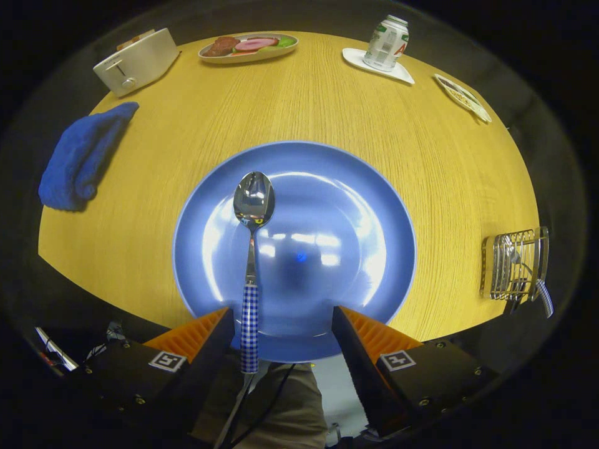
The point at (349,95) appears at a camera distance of 22.6 cm.
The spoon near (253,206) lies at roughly 16.6 cm from the camera.
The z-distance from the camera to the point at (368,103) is 22.5 cm.
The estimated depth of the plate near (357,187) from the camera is 18.7 cm.
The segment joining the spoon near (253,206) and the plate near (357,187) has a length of 9.8 cm.
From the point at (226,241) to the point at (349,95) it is 27.0 cm.
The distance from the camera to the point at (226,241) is 17.2 cm.
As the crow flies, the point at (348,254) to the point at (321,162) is 10.1 cm.
